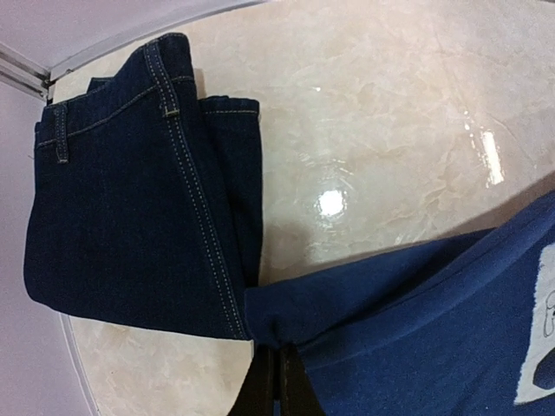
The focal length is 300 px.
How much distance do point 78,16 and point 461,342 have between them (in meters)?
0.494

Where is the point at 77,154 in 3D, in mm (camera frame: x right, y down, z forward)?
(-180, -44, 225)

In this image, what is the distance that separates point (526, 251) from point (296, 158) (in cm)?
21.7

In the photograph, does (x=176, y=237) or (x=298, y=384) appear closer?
(x=298, y=384)

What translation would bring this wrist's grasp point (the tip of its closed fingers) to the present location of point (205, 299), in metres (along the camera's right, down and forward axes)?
(-0.049, 0.014, 0.102)

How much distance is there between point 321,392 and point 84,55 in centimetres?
44.1

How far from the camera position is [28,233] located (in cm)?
22.6

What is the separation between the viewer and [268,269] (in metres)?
0.229

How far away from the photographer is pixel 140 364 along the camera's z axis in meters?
0.237

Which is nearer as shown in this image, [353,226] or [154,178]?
[154,178]

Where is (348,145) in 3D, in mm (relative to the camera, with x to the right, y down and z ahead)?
(58, -47, 229)

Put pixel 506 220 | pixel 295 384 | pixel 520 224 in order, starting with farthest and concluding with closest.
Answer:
1. pixel 506 220
2. pixel 520 224
3. pixel 295 384

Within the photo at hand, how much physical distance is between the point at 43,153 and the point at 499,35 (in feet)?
1.584

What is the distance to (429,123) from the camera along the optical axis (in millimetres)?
221

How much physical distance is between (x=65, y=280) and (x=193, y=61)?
236 millimetres

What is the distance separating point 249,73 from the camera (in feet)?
0.800

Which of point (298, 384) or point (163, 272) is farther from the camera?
point (163, 272)

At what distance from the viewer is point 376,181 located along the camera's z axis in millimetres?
224

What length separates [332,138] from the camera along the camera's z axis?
231mm

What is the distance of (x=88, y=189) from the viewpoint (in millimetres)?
221

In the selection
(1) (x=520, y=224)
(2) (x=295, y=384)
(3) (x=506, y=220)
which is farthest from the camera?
(3) (x=506, y=220)

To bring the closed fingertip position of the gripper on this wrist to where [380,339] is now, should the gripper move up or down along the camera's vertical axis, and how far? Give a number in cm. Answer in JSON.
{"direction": "down", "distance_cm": 4.7}

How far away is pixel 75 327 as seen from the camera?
0.818ft

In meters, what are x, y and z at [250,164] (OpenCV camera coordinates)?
(-0.019, -0.029, 0.216)

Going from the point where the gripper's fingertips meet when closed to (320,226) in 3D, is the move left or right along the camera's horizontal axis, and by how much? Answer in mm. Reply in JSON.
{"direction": "right", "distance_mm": 35}

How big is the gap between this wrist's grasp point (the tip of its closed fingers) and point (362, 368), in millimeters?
151

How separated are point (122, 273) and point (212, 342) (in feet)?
0.313
